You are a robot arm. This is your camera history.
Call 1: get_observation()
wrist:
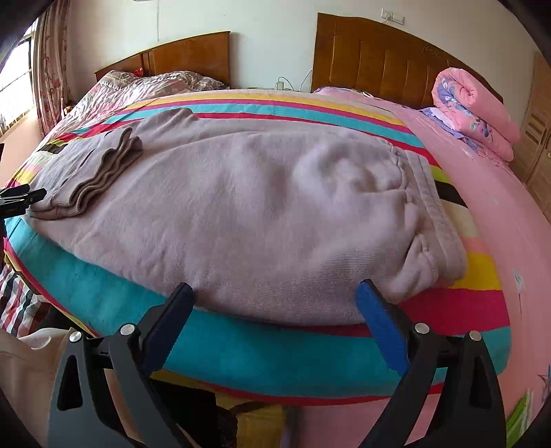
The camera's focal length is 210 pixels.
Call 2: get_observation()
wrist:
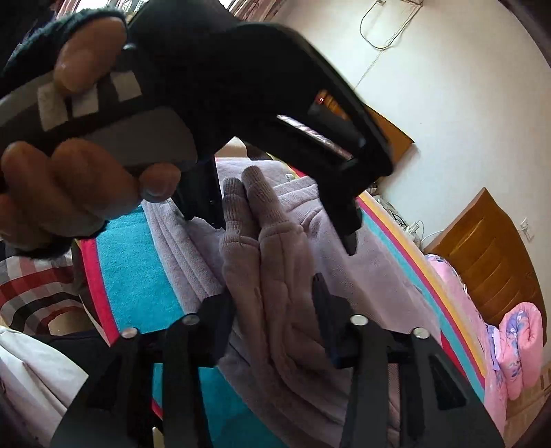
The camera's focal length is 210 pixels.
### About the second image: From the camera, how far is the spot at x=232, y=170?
Maybe 25.0 centimeters.

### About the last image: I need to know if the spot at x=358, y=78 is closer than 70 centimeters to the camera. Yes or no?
no

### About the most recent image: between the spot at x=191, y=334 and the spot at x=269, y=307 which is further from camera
The spot at x=269, y=307, by depth.

